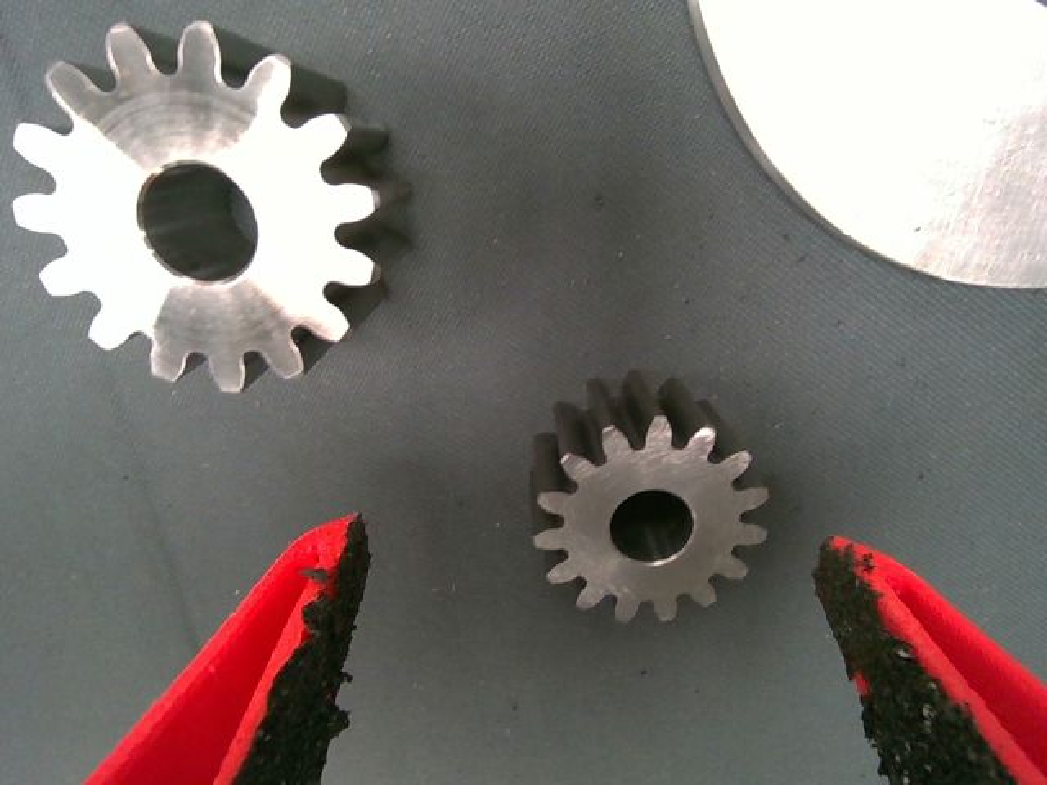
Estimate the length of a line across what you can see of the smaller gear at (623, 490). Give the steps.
True size ≈ 4.3 cm
Opposite edges: (556, 419), (709, 581)
Size in the image = sqrt((709 - 556)^2 + (581 - 419)^2) = 223 px
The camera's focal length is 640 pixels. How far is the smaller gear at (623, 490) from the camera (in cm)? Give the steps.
Depth = focal length * true size / size in the image = 640 * 4.3 / 223 = 12.3 cm
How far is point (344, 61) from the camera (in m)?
0.109
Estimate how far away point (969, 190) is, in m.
0.112
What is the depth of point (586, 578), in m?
0.120
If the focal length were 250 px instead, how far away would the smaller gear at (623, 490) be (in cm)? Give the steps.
Depth = focal length * true size / size in the image = 250 * 4.3 / 223 = 4.8 cm
